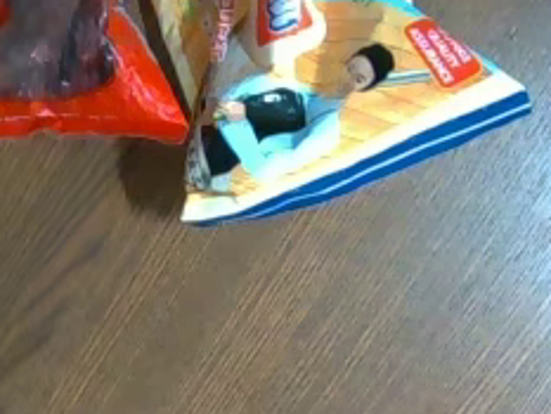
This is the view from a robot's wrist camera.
What is the depth value of point (x=10, y=214), in millimetres?
349 mm
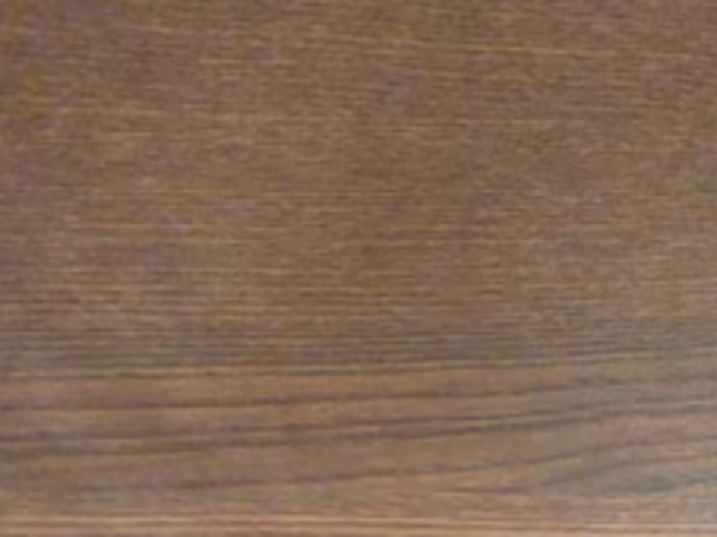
What is the depth value of point (x=301, y=317), in millimetres?
273 mm
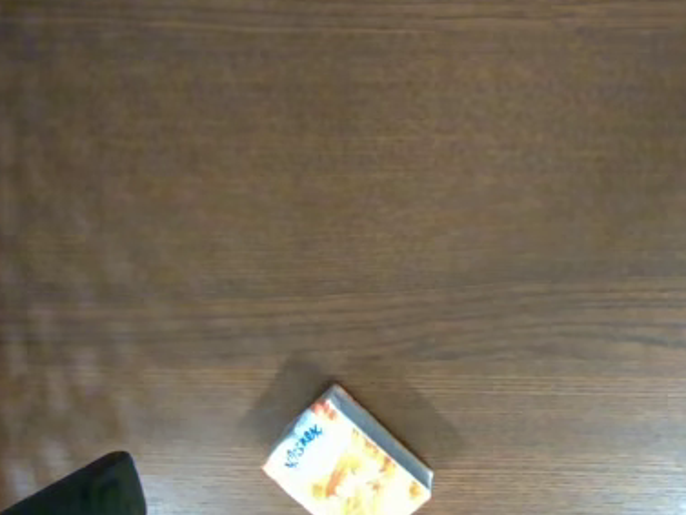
What is the depth value of point (x=31, y=270), in millimetres?
348 mm
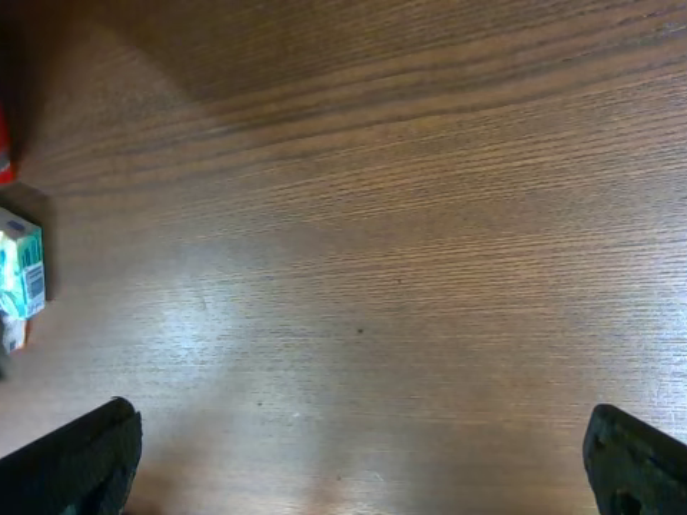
What is the depth value of point (x=47, y=219), in millimetres?
335 mm
